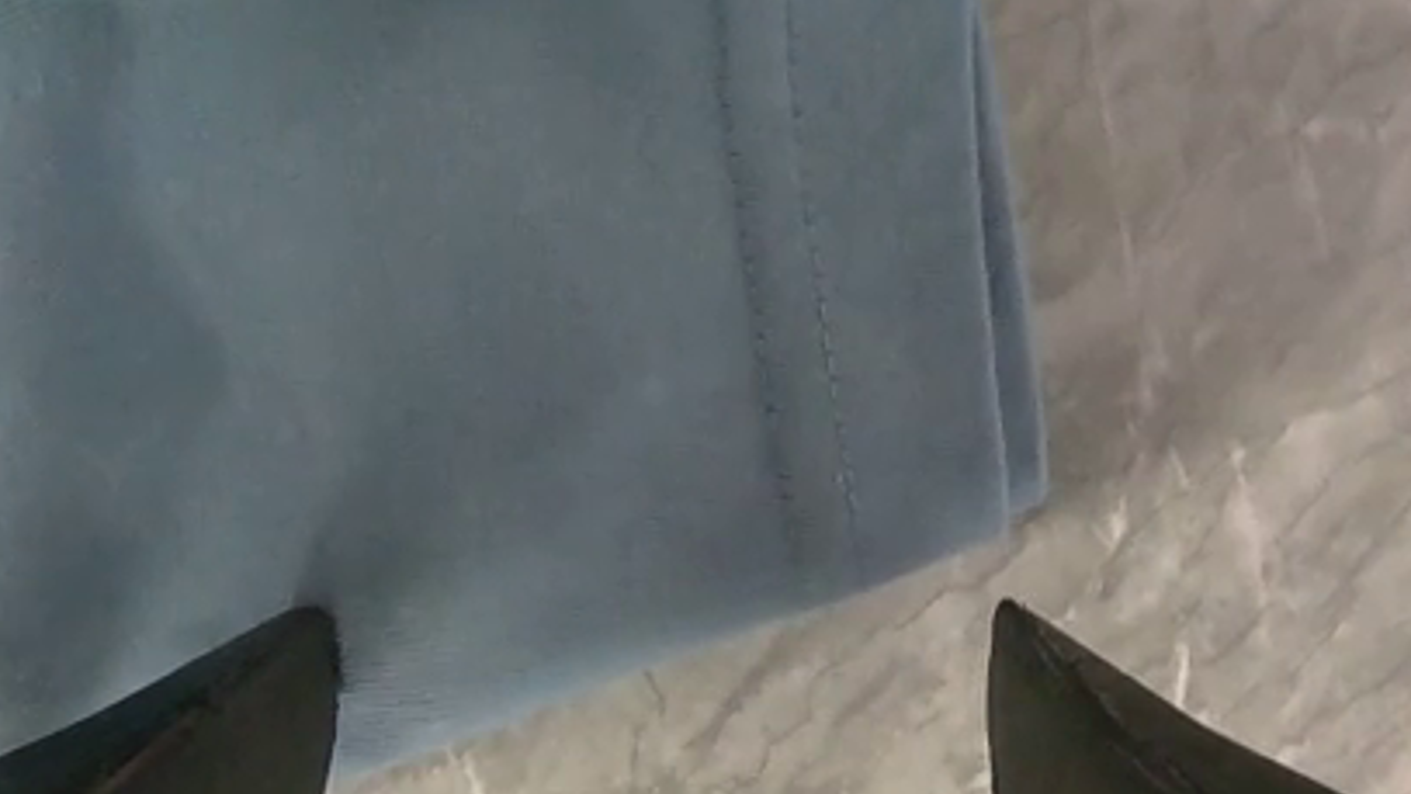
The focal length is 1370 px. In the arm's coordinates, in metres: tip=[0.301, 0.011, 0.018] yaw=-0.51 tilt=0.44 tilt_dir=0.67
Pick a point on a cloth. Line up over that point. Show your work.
Cloth: pixel (227, 136)
Where the gripper would land: (645, 606)
Error right in the picture ≈ -0.038 m
Error up in the picture ≈ 0.056 m
Picture right, in the arm's axes = (cos(yaw), sin(yaw)) = (cos(-0.51), sin(-0.51)) = (0.873, -0.488)
Picture up, in the arm's axes = (-sin(yaw), cos(yaw)) = (0.488, 0.873)
Move = error right * picture right + error up * picture up = -0.038 * (0.873, -0.488) + 0.056 * (0.488, 0.873) = (-0.006, 0.067) m
Goal = tip + move = (0.301, 0.011) + (-0.006, 0.067) = (0.295, 0.078) m
Distance to move = sqrt((-0.006)^2 + 0.067^2) = 0.067 m
Lined up to begin with (within 0.02 m)? 0.067 >= 0.02, so no
